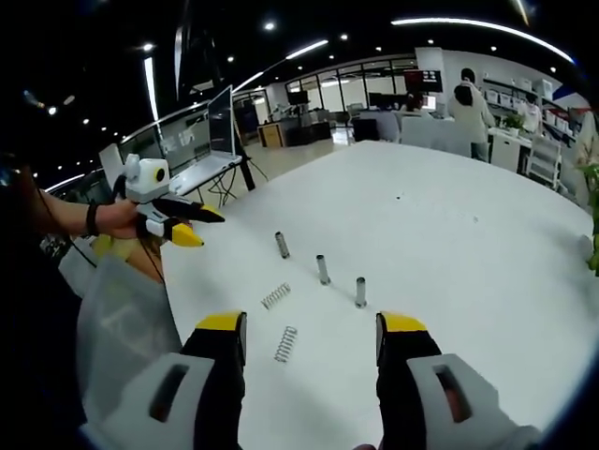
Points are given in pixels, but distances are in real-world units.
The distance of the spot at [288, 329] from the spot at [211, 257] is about 28.1cm.
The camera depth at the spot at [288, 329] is 25.9cm.
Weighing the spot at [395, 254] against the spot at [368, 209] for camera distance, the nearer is the spot at [395, 254].
